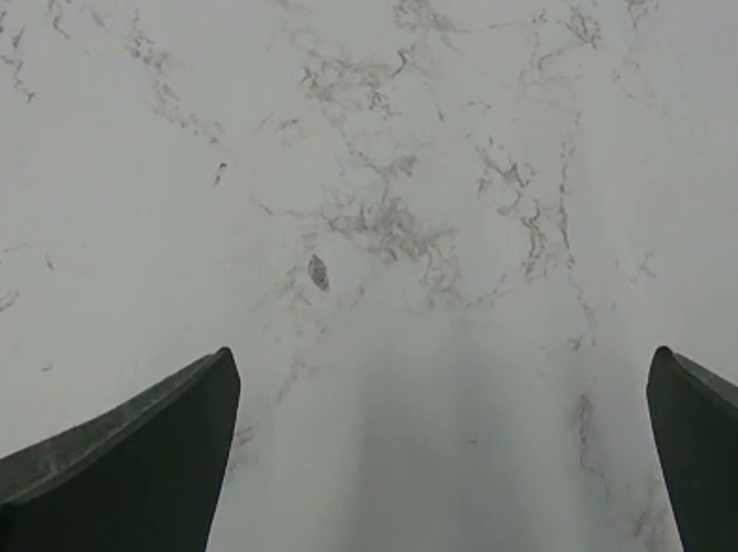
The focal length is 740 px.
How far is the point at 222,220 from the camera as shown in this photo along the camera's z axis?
0.250 metres

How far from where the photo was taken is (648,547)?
0.184 meters

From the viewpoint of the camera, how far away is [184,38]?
29.6 cm

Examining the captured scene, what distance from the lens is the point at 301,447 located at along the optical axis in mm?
209

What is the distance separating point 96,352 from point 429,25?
0.171m

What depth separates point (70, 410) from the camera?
0.729ft

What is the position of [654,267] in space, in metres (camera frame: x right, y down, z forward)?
(0.091, -0.003, 0.225)

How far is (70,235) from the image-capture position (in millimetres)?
253

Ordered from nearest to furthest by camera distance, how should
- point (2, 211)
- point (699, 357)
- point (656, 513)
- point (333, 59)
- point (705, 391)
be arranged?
point (705, 391) < point (656, 513) < point (699, 357) < point (2, 211) < point (333, 59)

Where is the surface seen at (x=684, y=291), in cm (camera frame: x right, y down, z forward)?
(9.8, 0.5, 21.9)

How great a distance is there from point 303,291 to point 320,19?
0.124 m

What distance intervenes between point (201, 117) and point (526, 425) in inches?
6.34

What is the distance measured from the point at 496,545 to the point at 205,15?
230 mm

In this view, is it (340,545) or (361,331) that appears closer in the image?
(340,545)

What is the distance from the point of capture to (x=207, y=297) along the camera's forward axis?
0.775ft

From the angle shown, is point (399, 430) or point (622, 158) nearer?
point (399, 430)

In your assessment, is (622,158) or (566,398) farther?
(622,158)

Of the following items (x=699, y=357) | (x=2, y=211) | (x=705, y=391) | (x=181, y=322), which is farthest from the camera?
(x=2, y=211)

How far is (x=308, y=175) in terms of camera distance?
25.7 centimetres

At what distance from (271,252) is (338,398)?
5.6 centimetres

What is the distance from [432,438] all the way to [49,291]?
0.428 ft

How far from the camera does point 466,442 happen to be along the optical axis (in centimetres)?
20.4

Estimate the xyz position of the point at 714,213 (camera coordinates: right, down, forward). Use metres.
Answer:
(0.115, -0.021, 0.232)
